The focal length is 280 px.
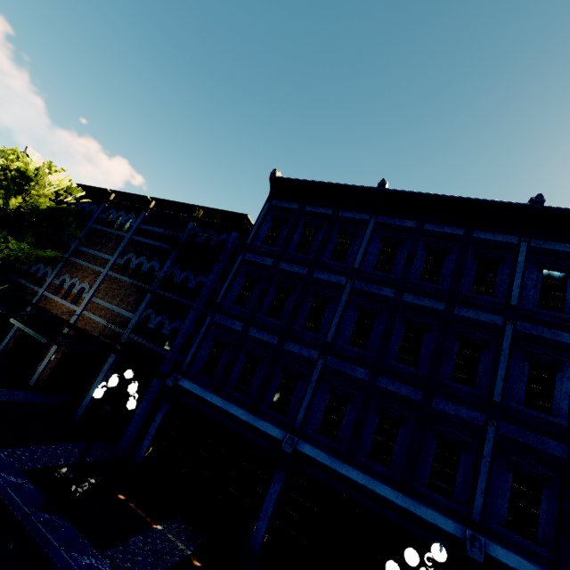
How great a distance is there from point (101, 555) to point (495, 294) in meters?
12.9

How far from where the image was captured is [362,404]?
8867mm

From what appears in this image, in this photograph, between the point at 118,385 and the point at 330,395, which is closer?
the point at 330,395

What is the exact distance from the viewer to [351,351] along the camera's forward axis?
983cm

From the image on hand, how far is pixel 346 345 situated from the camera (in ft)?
32.4

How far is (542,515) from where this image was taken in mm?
6902

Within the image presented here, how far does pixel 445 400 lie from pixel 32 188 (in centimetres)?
1929

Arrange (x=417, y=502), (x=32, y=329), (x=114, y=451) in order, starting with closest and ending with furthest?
(x=417, y=502)
(x=114, y=451)
(x=32, y=329)

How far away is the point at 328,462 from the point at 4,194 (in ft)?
58.6

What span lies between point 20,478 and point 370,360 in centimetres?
1065

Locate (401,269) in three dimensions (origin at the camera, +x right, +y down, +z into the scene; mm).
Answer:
(4292, -576, 10523)

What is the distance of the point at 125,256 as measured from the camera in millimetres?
16656

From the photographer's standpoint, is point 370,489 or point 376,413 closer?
point 370,489

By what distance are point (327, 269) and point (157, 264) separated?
971 cm

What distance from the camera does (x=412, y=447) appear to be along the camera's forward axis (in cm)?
805

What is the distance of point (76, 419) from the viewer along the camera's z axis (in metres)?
12.8

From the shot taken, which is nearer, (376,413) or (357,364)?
(376,413)

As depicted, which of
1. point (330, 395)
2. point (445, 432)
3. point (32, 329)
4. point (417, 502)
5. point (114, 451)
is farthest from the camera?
point (32, 329)

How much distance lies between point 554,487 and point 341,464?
17.0 ft

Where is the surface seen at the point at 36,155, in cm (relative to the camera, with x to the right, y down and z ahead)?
(-2259, -1180, 2595)

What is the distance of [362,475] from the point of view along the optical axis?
808cm

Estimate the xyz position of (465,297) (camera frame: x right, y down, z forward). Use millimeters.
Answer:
(5982, 399, 9453)

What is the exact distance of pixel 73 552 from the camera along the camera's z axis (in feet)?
20.9
